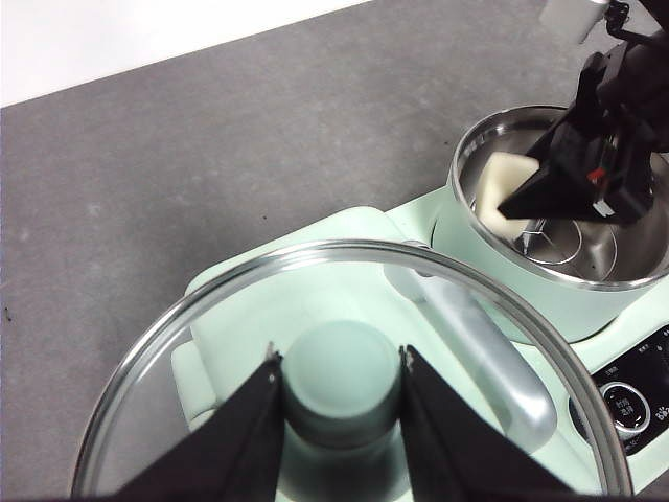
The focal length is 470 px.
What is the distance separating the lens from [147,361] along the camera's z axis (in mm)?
156

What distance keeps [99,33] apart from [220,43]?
145 mm

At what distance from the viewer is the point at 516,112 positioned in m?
0.346

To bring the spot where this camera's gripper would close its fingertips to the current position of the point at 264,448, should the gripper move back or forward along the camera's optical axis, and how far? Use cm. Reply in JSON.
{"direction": "back", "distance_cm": 2.7}

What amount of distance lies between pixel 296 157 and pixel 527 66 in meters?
0.336

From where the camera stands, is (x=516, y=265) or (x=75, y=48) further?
(x=75, y=48)

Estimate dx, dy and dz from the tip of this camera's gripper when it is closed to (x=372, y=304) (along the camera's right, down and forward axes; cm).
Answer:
(1.9, 0.6, 19.5)

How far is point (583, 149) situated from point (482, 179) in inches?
3.01

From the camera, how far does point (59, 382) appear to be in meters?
0.368

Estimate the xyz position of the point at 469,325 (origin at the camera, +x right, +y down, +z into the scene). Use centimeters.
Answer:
(7.4, 4.3, 27.6)

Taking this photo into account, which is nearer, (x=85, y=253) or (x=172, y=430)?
(x=172, y=430)

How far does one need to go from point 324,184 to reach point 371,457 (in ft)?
1.307

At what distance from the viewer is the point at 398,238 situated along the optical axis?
1.159ft

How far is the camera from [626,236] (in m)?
0.354

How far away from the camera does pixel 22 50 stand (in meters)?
0.506

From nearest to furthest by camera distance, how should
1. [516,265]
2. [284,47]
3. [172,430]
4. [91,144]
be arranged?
[516,265] < [172,430] < [91,144] < [284,47]

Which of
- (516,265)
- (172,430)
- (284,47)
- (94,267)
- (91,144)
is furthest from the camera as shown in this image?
(284,47)

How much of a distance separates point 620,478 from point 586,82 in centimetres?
24.7

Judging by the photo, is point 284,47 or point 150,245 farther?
point 284,47

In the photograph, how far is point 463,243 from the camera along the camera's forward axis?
0.317 m

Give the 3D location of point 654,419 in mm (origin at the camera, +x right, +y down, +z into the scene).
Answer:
(205, 110, 312)

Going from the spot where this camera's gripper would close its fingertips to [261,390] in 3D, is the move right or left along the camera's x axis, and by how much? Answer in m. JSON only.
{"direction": "left", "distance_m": 0.017}

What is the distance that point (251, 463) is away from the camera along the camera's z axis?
86 mm

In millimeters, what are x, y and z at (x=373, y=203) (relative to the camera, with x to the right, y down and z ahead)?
(32, -49, 480)

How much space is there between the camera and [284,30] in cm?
64.3

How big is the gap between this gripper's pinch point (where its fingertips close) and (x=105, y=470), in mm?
82

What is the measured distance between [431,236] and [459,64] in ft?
1.074
